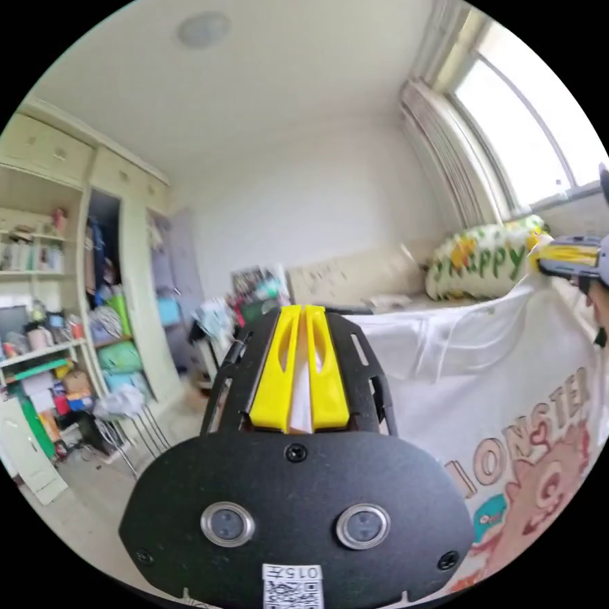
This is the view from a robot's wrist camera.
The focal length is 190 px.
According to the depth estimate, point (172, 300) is 2.1 m from the camera.
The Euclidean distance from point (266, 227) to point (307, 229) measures 0.5 m.
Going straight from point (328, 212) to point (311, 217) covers 0.2 m.
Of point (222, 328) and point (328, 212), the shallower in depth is point (222, 328).
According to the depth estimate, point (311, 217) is 2.1 m from the camera.
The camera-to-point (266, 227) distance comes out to 2.1 m.
